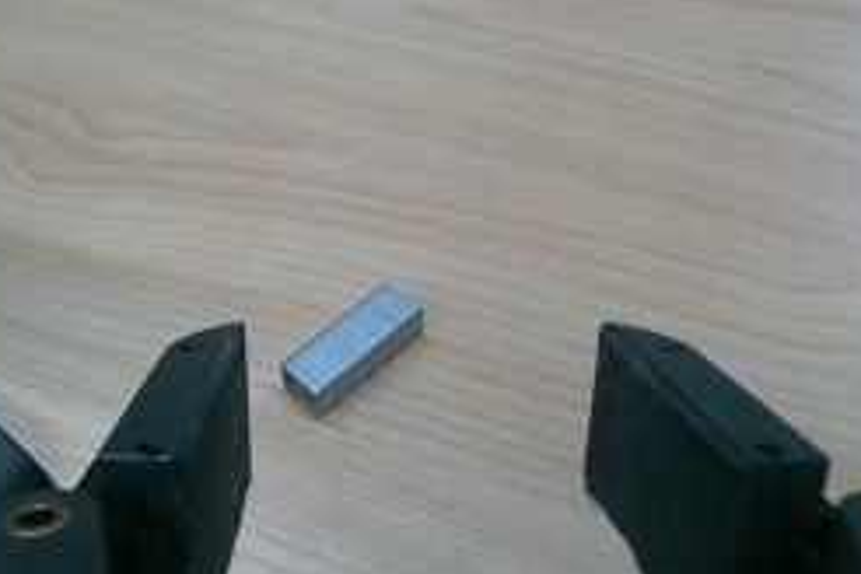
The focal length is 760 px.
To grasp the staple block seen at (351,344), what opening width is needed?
0.015 m
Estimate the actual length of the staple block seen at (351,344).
0.036 m end to end.
